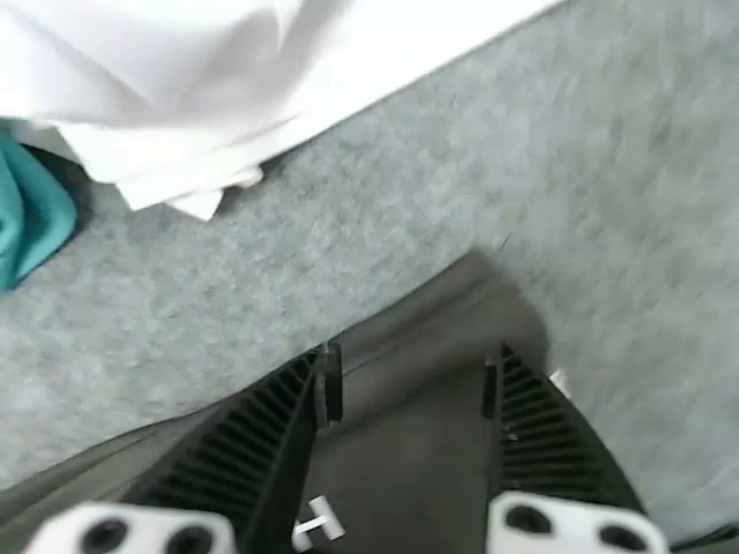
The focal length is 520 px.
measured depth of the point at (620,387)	199 millimetres
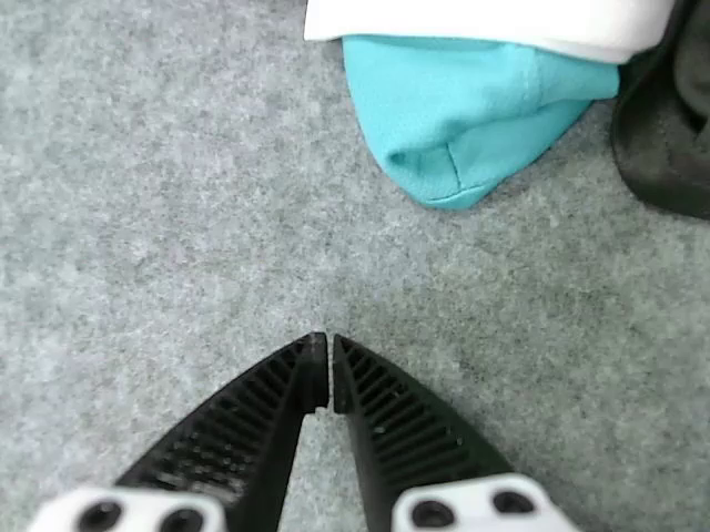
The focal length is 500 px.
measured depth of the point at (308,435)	134 millimetres
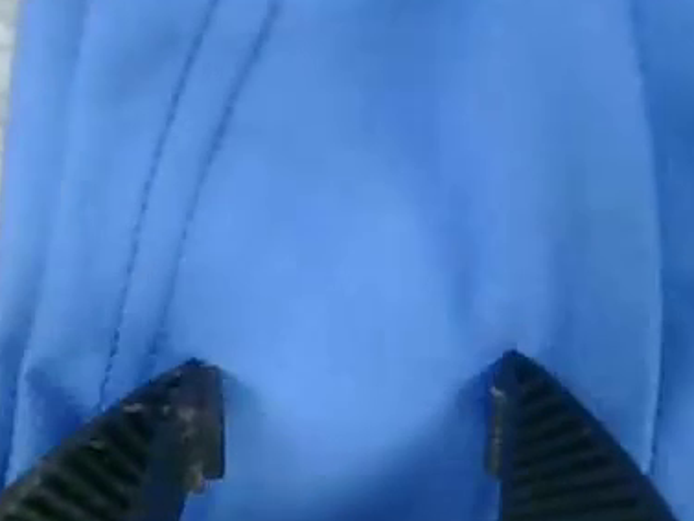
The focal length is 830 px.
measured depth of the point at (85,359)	112 millimetres
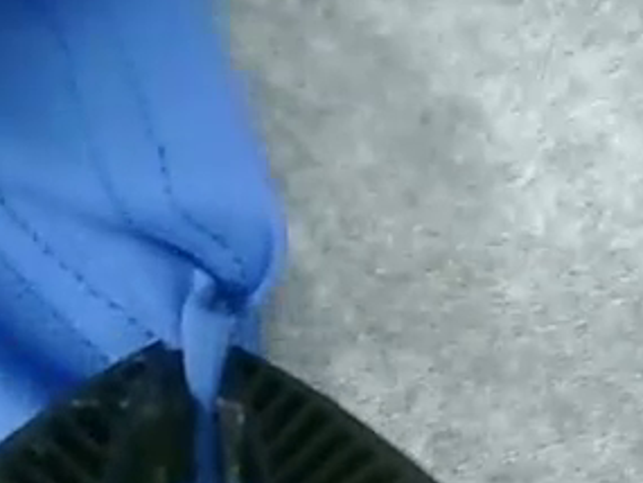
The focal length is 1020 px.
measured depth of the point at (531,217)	163 millimetres
